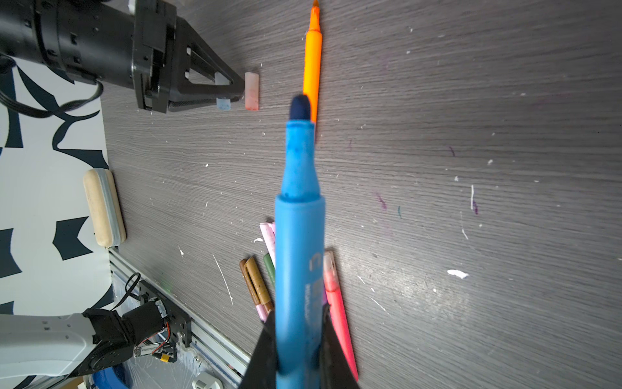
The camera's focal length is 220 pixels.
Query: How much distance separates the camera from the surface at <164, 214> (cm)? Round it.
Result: 42
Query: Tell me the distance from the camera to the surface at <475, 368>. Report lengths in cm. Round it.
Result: 17
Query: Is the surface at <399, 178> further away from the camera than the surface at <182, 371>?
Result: no
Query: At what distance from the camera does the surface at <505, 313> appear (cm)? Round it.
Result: 16
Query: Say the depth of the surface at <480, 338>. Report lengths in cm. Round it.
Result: 17
